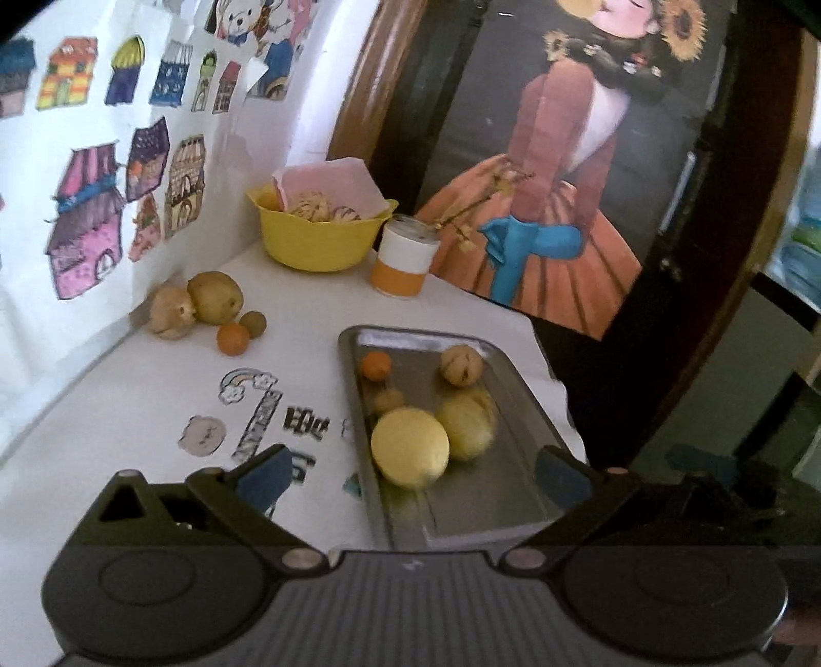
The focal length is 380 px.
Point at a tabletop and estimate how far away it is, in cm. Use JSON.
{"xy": [128, 410], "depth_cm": 23.3}
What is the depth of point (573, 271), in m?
0.872
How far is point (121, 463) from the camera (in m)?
0.196
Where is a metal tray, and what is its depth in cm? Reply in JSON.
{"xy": [519, 405], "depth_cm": 40.2}
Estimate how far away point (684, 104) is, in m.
0.603
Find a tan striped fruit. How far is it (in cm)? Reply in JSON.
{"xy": [462, 364], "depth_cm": 39.0}
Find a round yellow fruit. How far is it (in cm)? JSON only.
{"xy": [409, 446], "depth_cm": 25.5}
